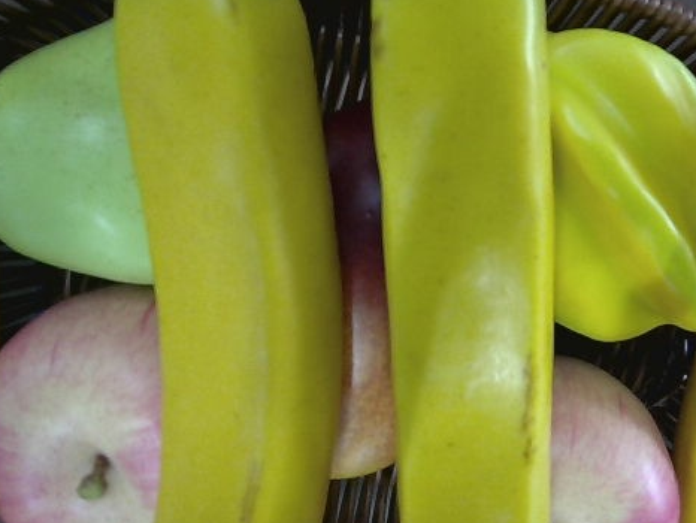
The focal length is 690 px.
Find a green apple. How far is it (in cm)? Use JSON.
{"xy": [45, 154], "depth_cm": 16.2}
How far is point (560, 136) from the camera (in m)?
0.16
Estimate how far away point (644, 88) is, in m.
0.17
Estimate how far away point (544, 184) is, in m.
0.14
